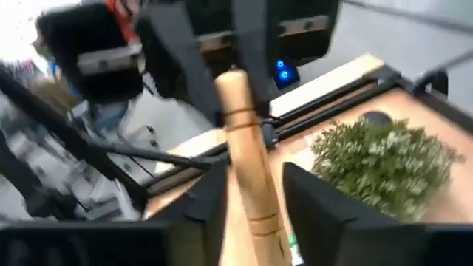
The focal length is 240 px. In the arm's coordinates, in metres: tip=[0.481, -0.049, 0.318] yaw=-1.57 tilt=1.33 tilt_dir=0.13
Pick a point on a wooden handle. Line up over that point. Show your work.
Wooden handle: at (248, 152)
Going straight down, the gripper lands at: (258, 172)
Error right in the image ~ 0.001 m
Error up in the image ~ 0.000 m
Image right, in the arm's axes = (cos(yaw), sin(yaw)) = (cos(-1.57), sin(-1.57)) = (0.001, -1.000)
Image up, in the arm's axes = (-sin(yaw), cos(yaw)) = (1.000, 0.001)
Move = error right * image right + error up * image up = 0.001 * (0.001, -1.000) + 0.000 * (1.000, 0.001) = (0.000, -0.001) m
Goal = tip + move = (0.481, -0.049) + (0.000, -0.001) = (0.481, -0.050) m
Distance to move = sqrt(0.000**2 + (-0.001)**2) = 0.001 m
Lined up already (within 0.02 m)? 0.001 < 0.02, so yes
